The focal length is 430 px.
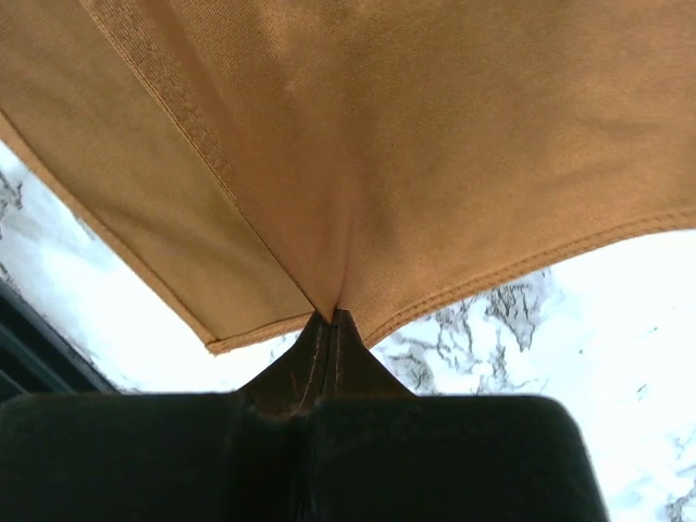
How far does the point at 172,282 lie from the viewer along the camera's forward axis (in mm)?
179

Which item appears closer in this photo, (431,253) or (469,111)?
(469,111)

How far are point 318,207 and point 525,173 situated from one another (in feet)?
0.230

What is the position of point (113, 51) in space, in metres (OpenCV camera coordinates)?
(-0.070, -0.062, 0.124)

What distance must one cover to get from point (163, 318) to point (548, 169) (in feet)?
0.552

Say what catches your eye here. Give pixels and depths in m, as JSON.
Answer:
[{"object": "cloth", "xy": [413, 141], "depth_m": 0.136}]

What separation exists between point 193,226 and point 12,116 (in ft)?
0.216

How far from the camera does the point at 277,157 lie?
0.141 meters

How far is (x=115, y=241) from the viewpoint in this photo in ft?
0.549

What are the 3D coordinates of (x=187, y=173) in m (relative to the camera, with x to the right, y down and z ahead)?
(-0.056, -0.031, 0.147)

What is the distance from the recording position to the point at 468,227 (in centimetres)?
15.5

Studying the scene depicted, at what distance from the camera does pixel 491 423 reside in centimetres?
3.2

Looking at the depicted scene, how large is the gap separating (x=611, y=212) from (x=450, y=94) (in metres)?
0.072

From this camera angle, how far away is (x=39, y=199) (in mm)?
158

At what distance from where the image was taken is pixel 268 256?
0.167m

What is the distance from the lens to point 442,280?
0.547 feet

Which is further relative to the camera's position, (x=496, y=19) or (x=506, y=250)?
(x=506, y=250)

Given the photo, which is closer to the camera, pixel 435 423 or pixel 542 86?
pixel 435 423
